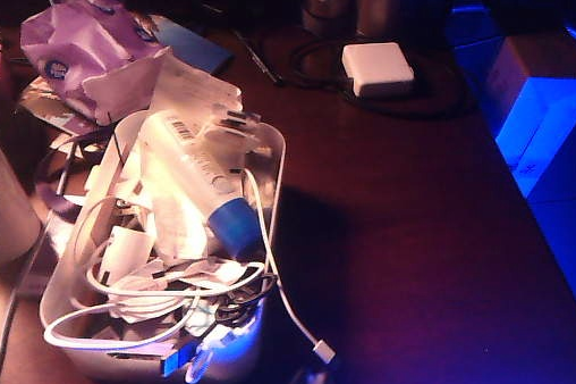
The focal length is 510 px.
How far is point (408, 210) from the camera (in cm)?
56.3
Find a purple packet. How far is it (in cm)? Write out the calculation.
Location: (89, 49)
Opposite edges: (56, 92), (132, 17)
Size in the image = √((132 − 56)² + (92 − 17)²) = 107 px
True size ≈ 11.5 cm
Distance from the camera = focal length × true size / size in the image = 510 × 11.5 / 107 = 54.8 cm
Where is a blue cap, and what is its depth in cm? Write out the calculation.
Location: (233, 224)
Opposite edges: (223, 205), (252, 251)
Size in the image = √((252 − 223)² + (251 − 205)²) = 54 px
True size ≈ 4.6 cm
Distance from the camera = focal length × true size / size in the image = 510 × 4.6 / 54 = 43.4 cm
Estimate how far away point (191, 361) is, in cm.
35.0
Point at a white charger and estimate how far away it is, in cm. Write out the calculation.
Location: (378, 69)
Opposite edges: (344, 73), (411, 68)
Size in the image = √((411 − 344)² + (73 − 68)²) = 67 px
True size ≈ 8.8 cm
Distance from the camera = focal length × true size / size in the image = 510 × 8.8 / 67 = 67.0 cm
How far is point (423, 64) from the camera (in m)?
0.728
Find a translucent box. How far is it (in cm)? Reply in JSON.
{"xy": [236, 351], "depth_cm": 37.3}
